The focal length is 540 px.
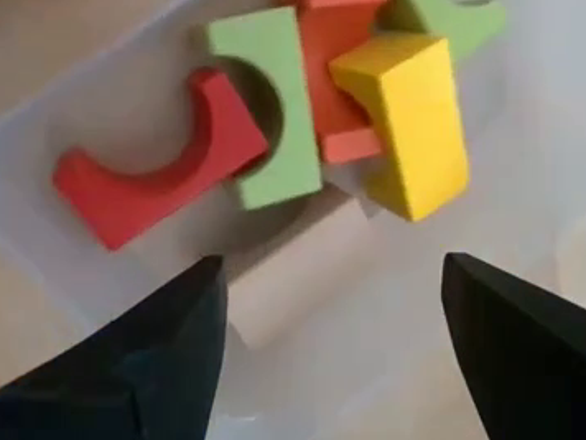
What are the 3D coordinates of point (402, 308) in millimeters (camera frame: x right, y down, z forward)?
(51, 41, 252)

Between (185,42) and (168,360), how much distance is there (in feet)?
0.46

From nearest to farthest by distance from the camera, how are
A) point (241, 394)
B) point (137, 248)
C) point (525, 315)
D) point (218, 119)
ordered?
point (525, 315)
point (218, 119)
point (137, 248)
point (241, 394)

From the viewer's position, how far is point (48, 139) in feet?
0.59

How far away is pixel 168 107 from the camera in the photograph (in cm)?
18.8

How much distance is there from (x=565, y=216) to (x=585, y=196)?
15mm

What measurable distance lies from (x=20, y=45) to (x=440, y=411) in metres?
0.25

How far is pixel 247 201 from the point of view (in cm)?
18.0

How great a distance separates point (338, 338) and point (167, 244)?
0.09 metres

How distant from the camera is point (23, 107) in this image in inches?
6.83

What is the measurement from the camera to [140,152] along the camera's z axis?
190 mm

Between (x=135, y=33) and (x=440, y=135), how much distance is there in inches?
4.35

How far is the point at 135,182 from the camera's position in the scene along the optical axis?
17.9cm

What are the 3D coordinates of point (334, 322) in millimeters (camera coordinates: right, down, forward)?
(18, 45, 241)

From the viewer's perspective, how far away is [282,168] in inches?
7.04

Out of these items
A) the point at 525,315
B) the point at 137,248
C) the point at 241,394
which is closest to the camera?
the point at 525,315

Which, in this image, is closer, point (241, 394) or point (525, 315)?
point (525, 315)

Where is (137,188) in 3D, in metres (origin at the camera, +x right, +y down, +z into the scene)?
(-0.051, -0.010, 0.173)

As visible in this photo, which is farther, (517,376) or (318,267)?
(318,267)

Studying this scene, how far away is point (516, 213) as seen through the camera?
0.26m

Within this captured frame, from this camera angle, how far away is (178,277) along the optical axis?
9.3cm

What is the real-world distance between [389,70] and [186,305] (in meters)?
0.12
